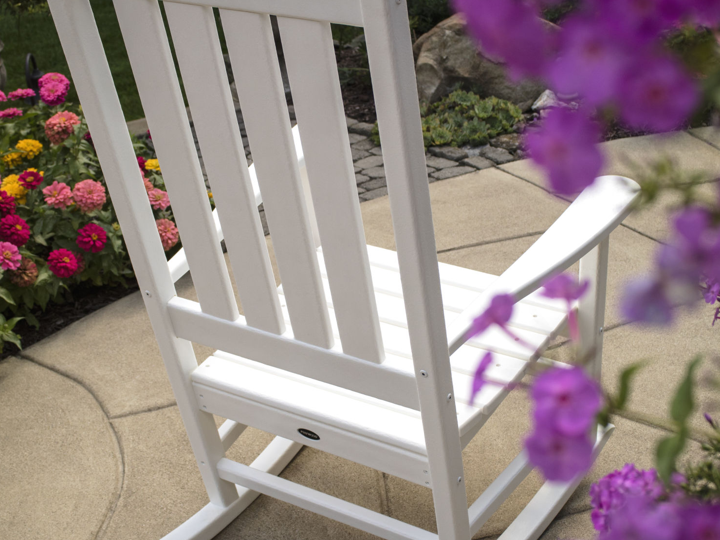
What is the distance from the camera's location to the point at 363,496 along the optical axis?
1.95m

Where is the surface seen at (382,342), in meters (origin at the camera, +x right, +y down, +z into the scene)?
(0.04, 0.12, 1.27)

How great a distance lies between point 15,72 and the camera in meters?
5.34

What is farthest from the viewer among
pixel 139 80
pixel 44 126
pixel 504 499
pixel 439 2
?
pixel 439 2

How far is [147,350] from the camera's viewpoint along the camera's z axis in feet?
8.29

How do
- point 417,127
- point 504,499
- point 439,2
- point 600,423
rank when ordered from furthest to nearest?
point 439,2, point 504,499, point 417,127, point 600,423

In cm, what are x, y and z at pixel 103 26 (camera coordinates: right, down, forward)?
(-204, -194, 635)

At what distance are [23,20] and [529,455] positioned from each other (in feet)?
23.5

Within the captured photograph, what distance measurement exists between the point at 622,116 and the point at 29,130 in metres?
3.18

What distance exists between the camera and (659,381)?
214cm

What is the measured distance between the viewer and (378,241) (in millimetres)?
2996

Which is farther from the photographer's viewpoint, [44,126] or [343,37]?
[343,37]

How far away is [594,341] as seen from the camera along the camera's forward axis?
175cm

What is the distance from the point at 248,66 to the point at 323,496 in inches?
35.6

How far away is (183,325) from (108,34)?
5230 mm

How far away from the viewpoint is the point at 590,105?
0.88 feet

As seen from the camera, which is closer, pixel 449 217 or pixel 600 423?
pixel 600 423

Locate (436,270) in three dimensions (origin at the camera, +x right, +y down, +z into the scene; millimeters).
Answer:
(109, 1, 1113)

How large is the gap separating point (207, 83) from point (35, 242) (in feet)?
5.77

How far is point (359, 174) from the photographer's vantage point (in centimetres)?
362

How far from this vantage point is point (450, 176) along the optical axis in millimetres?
3478

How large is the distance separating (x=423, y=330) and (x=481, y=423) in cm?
37
